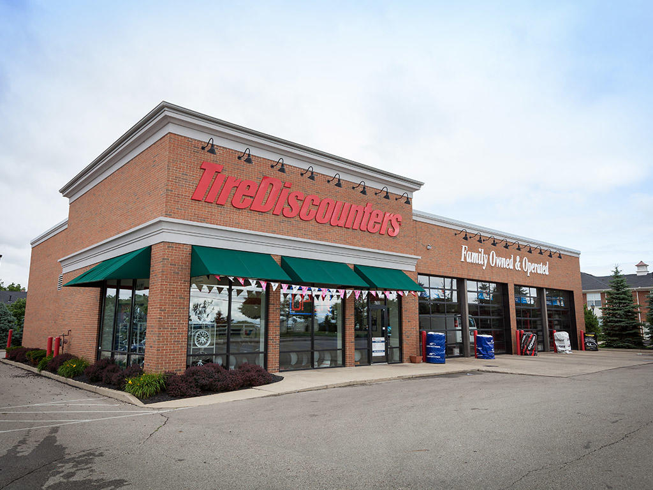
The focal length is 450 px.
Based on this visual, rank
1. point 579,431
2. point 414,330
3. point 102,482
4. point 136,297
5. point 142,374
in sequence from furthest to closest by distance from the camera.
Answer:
point 414,330 > point 136,297 > point 142,374 > point 579,431 > point 102,482

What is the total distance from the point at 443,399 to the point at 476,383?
3.28 metres

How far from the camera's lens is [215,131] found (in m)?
13.9

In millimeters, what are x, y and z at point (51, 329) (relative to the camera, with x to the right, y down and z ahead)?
(-12516, 3842, 20697)

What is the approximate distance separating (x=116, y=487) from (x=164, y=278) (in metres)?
7.83

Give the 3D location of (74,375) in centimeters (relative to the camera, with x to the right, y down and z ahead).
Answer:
(-804, 416, 1451)

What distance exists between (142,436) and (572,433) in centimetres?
669

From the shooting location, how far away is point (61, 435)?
289 inches

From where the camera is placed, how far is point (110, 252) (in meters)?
15.5

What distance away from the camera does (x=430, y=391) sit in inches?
451

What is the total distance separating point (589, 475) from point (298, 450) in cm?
356

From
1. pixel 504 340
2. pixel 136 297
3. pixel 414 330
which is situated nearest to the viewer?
pixel 136 297

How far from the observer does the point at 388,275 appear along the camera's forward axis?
702 inches

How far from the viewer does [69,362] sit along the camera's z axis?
1514 centimetres

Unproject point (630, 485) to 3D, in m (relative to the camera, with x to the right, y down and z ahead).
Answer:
(3.22, 2.54, 4.80)

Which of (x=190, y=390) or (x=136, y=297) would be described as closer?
(x=190, y=390)

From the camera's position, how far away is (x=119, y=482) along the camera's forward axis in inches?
201

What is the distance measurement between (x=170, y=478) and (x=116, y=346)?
10.4 m

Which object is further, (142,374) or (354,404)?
(142,374)

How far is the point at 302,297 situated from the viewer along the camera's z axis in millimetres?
15501

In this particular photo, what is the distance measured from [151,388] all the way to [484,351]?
1540cm

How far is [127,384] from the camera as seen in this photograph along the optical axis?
37.7 feet

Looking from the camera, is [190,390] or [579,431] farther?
[190,390]
